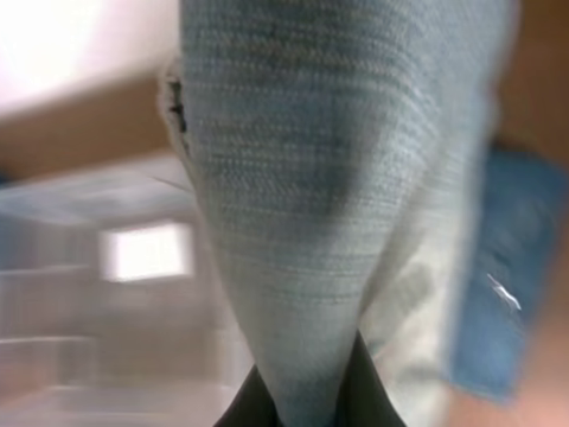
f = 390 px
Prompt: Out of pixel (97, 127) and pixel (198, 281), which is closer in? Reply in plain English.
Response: Of pixel (97, 127) and pixel (198, 281), the camera is closer to pixel (198, 281).

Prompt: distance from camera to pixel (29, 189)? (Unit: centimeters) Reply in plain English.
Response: The picture puts pixel (29, 189) at a depth of 45.7 cm.

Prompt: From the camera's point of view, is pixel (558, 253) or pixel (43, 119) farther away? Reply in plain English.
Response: Of pixel (43, 119) and pixel (558, 253), the more distant from the viewpoint is pixel (43, 119).

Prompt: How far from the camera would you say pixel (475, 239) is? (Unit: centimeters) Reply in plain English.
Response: Pixel (475, 239) lies at roughly 40.6 cm from the camera.

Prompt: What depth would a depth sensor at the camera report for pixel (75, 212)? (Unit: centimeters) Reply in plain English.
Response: The estimated depth of pixel (75, 212) from the camera is 56.6 cm.

